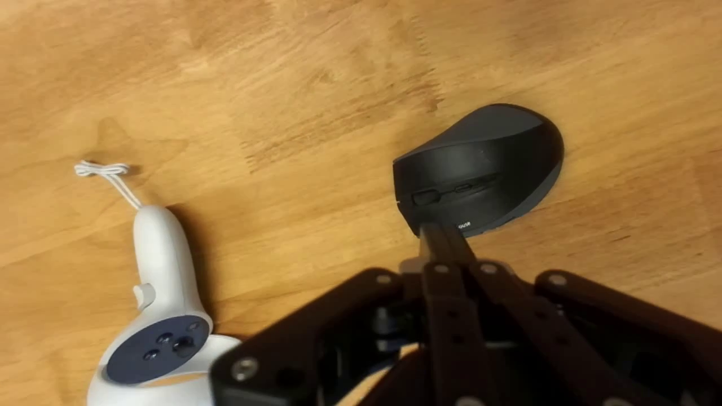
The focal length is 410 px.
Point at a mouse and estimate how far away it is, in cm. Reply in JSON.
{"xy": [475, 178], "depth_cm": 23.1}
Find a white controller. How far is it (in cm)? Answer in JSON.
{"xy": [166, 347], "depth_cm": 28.2}
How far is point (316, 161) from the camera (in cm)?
27.4
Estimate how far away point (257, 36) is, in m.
0.262
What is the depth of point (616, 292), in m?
0.115
